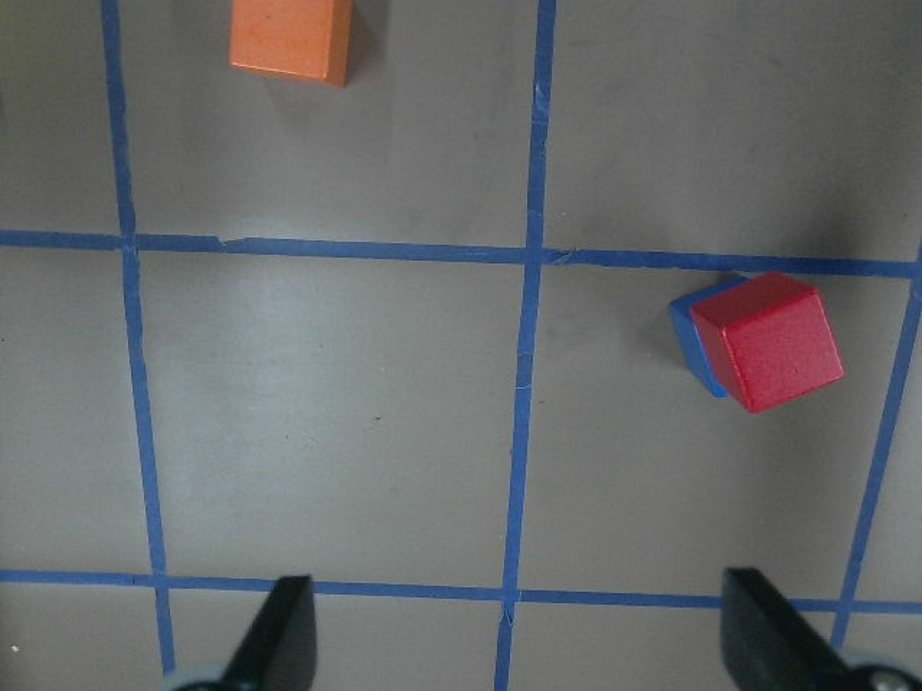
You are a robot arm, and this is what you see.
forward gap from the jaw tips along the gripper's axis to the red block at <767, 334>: 16 cm
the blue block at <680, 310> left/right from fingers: right: 11 cm
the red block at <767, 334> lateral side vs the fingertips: right
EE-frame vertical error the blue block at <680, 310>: up: 6 cm
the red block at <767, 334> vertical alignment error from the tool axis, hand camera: up: 5 cm
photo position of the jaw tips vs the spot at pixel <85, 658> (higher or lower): higher
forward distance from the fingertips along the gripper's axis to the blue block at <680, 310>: 24 cm
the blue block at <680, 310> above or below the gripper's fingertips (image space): above
